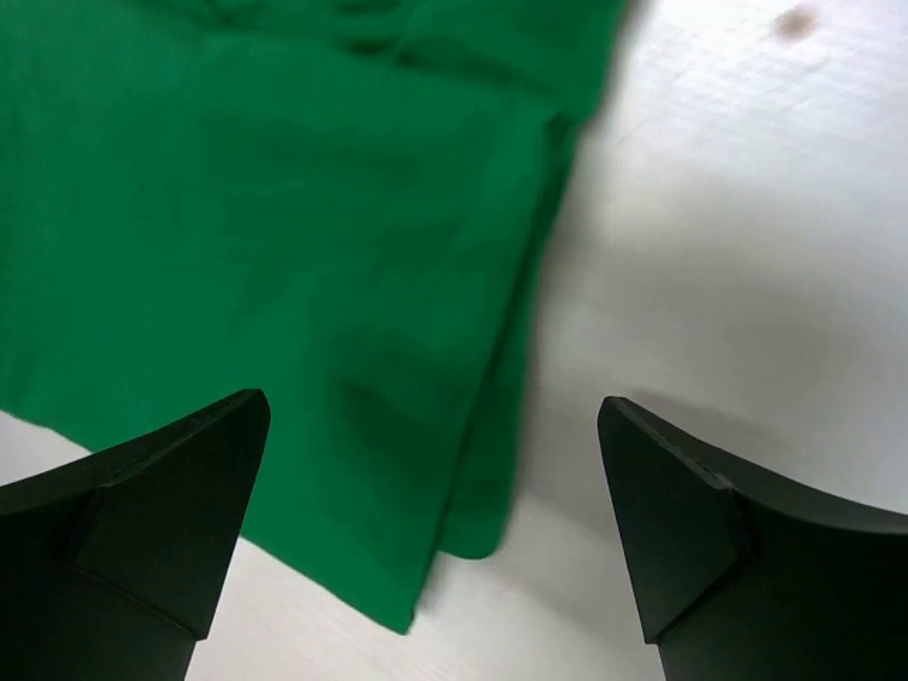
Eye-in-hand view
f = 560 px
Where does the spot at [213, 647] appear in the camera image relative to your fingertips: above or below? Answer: Below.
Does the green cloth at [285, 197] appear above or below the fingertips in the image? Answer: Above.
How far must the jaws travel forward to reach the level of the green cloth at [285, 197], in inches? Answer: Roughly 3.6 inches.
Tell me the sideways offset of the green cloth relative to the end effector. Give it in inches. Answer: Left: 2.2 inches.
